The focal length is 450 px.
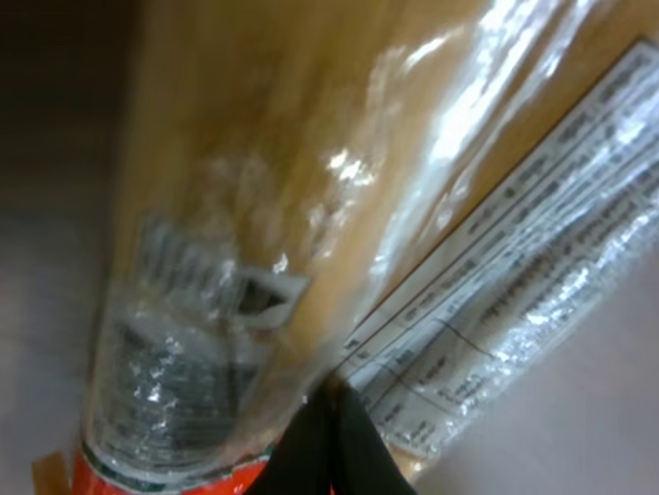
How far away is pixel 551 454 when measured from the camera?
0.543 ft

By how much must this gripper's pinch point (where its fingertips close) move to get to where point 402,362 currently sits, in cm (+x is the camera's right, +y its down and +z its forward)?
(1.8, -0.7, 1.2)

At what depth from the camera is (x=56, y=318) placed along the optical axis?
10.1 cm

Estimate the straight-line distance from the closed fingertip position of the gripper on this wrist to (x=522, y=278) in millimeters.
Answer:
51

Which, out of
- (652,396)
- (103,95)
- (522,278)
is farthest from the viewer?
(652,396)

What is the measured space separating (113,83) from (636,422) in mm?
193

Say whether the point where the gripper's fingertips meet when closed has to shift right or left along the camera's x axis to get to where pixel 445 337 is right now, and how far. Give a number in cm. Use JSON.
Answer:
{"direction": "right", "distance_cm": 2.8}

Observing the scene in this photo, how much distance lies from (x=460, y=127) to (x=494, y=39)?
1.5 cm

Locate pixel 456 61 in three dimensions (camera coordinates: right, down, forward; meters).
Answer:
(0.021, -0.030, 0.073)

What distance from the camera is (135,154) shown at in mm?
80

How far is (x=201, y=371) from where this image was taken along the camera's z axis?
9.1 centimetres

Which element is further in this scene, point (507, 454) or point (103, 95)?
point (507, 454)

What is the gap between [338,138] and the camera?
0.075 metres

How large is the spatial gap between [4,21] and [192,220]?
0.041 meters

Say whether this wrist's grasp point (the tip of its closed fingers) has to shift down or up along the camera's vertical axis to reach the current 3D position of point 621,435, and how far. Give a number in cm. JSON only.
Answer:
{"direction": "down", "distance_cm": 3.5}

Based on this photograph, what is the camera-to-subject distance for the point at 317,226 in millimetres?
81

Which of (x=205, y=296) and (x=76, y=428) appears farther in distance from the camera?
(x=76, y=428)

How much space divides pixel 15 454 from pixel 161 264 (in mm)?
92

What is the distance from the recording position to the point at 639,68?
7.9cm

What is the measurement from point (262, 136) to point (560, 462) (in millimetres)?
172

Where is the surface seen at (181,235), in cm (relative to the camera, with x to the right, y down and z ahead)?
(-2.7, -0.2, 8.1)

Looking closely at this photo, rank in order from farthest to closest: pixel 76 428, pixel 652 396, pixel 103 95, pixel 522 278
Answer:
pixel 652 396
pixel 76 428
pixel 522 278
pixel 103 95

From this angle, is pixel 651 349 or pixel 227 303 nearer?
pixel 227 303

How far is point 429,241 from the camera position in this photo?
0.093 meters

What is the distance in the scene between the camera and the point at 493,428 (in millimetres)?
149

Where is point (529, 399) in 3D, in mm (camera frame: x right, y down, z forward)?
(64, 49, 142)
